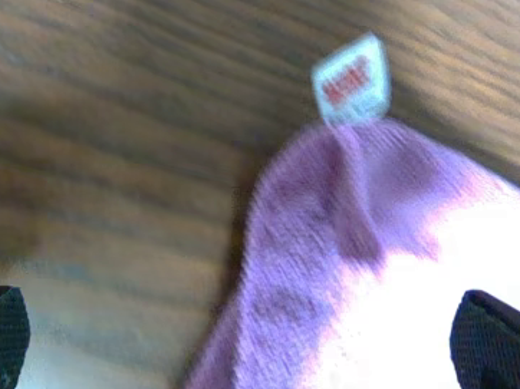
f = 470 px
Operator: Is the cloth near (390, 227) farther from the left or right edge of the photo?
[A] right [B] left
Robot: [B] left
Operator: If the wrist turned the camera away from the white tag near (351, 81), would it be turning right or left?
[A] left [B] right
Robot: [A] left
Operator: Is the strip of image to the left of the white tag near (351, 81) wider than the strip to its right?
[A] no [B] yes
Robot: [B] yes
